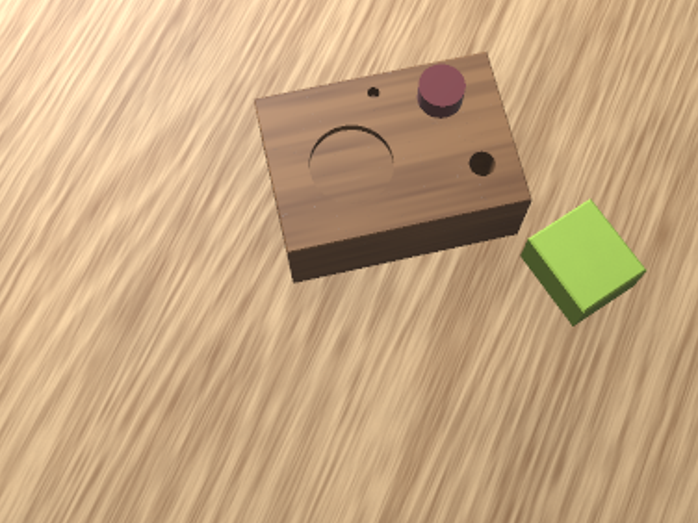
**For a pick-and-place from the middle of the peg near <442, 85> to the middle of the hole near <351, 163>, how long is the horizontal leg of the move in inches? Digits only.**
1.7

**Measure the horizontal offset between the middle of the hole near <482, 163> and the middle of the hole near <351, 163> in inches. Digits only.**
1.9

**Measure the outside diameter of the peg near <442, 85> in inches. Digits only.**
0.7

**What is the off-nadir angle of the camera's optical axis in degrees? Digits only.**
17

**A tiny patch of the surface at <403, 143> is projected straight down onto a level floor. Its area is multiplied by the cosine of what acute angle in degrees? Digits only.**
0

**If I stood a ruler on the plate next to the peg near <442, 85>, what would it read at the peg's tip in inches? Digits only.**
0.4

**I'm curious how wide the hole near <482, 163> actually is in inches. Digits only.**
0.4

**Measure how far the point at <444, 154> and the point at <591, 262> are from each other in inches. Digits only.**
2.7

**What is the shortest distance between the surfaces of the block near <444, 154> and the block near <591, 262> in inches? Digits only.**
0.3

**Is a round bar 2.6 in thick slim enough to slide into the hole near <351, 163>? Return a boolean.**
False

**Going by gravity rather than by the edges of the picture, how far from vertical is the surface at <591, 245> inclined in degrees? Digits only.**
90

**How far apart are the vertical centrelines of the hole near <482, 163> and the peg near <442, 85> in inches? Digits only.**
1.2

